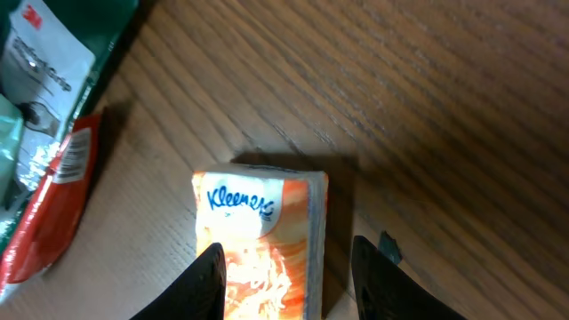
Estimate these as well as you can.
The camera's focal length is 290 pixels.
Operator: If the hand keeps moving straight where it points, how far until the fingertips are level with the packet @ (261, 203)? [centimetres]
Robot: The packet @ (261, 203) is 1.7 cm ahead.
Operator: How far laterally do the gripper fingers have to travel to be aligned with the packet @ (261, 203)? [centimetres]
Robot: About 0.7 cm left.
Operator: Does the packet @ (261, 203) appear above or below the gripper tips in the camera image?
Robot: The packet @ (261, 203) appears above the gripper tips in the camera image.
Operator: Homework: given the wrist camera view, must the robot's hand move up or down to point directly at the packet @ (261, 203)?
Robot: Direction: up.
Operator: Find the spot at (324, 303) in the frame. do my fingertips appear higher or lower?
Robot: The fingertips are higher in the frame.
